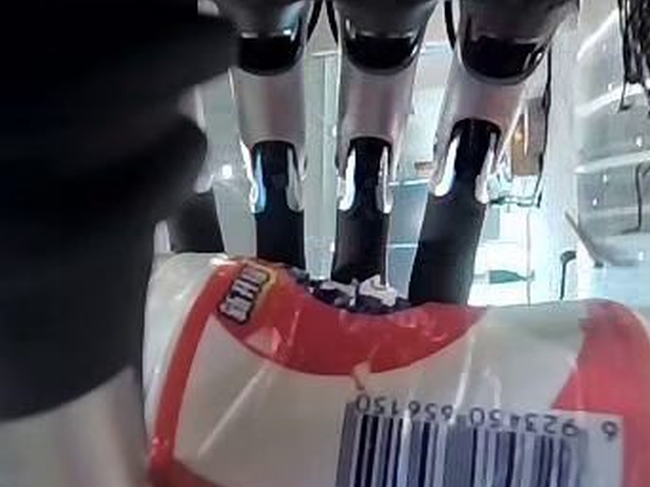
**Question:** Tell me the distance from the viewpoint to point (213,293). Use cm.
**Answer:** That's 10.2 centimeters.

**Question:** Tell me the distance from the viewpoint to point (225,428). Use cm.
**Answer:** That's 9.2 centimeters.

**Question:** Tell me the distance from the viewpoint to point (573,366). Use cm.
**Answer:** That's 9.7 centimeters.

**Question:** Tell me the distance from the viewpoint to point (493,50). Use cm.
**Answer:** That's 12.4 centimeters.

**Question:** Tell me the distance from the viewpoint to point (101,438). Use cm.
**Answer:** That's 6.6 centimeters.

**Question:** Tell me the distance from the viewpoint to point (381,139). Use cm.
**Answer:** That's 15.8 centimeters.

